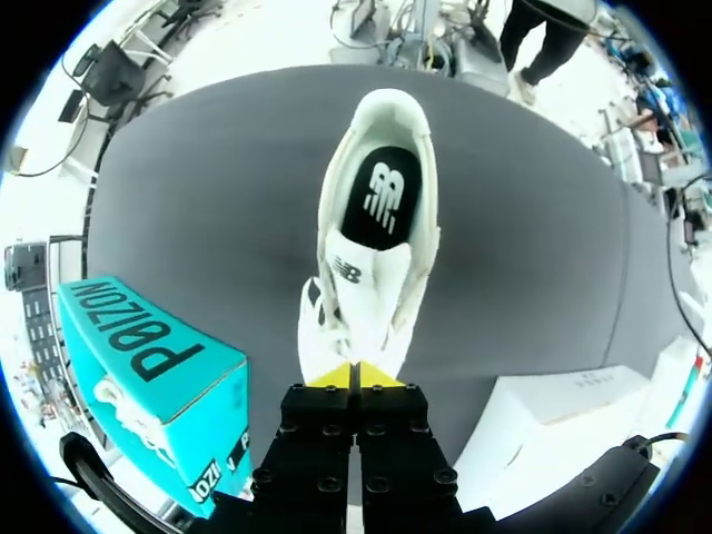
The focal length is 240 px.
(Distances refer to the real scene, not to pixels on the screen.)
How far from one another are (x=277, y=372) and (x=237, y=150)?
284 millimetres

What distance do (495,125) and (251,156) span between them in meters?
0.305

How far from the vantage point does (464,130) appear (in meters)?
0.217

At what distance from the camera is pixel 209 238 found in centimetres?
25.4

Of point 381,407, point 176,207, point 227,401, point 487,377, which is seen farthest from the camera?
point 176,207

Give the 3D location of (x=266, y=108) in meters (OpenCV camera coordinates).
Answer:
(-0.120, -0.218, 0.236)

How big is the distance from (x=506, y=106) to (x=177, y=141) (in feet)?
1.626

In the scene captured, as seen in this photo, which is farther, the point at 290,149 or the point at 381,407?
the point at 290,149

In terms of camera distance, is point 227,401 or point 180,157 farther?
point 180,157

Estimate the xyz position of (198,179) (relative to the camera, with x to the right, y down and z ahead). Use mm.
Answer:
(-220, -130, 251)

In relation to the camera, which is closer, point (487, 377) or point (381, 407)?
point (381, 407)

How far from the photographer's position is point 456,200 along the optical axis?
8.86 inches

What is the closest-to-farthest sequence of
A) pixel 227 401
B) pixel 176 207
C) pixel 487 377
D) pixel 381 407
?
pixel 381 407 < pixel 227 401 < pixel 487 377 < pixel 176 207

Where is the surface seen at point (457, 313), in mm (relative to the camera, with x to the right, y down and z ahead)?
(106, 42, 233)

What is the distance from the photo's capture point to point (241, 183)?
0.803 ft

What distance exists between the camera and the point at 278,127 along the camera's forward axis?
23.6 cm

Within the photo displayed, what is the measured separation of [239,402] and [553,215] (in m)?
0.464

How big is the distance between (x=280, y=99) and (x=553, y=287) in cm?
42.4

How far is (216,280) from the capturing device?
0.843 ft

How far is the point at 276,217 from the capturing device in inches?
9.59

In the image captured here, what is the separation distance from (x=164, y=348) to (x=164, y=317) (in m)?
0.088

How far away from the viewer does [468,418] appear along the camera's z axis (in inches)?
9.47

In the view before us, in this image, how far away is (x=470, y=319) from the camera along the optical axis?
232 millimetres
